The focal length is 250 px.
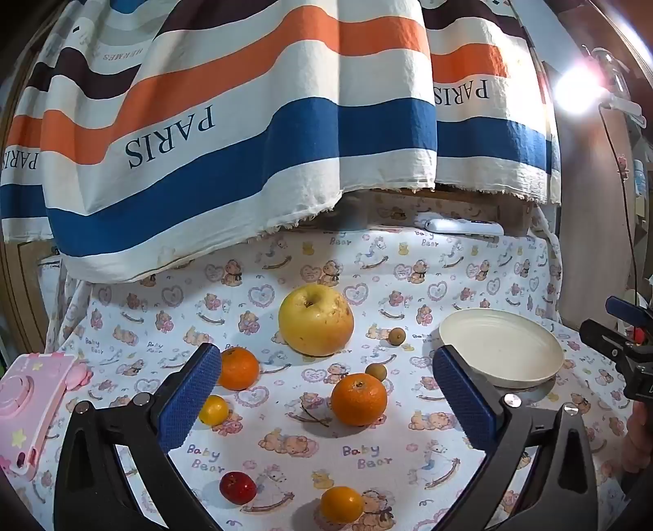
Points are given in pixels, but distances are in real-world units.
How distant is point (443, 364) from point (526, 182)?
355 mm

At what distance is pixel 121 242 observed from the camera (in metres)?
0.227

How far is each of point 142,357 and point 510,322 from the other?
1.842 feet

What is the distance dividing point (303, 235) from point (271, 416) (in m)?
0.218

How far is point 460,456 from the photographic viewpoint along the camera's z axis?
0.468 feet

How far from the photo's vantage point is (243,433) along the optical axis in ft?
0.589

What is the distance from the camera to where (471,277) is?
14.44 inches

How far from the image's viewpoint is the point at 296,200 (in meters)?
0.213

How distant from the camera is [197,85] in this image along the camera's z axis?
0.213 m

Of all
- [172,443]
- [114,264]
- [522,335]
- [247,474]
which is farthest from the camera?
[522,335]

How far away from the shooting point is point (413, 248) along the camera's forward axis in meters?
0.339

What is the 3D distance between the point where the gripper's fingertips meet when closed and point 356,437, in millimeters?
120

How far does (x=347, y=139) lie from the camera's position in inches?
10.29

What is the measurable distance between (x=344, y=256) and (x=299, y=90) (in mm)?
213

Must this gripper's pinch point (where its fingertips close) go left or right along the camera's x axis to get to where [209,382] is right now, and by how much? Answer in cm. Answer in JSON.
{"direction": "left", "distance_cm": 4.8}

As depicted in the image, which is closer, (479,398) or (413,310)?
(479,398)

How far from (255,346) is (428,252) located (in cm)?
27.7

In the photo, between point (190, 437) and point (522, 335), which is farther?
point (522, 335)

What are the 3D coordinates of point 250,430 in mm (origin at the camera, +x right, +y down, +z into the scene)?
(-66, 140, 184)

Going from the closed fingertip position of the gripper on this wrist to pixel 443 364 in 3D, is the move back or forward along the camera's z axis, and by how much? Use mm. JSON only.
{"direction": "back", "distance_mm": 39}

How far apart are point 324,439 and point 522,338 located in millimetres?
325

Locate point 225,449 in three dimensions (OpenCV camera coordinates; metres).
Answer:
(-0.083, 0.147, 0.159)

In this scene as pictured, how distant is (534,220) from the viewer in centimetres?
40.1

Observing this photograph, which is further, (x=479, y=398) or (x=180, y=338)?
(x=180, y=338)

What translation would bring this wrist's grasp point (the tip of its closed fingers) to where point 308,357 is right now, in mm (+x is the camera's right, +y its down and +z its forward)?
(-20, 70, 170)

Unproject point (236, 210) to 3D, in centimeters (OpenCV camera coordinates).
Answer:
(-9.4, -6.7, 25.0)

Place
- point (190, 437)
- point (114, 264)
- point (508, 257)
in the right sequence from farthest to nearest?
point (508, 257)
point (114, 264)
point (190, 437)
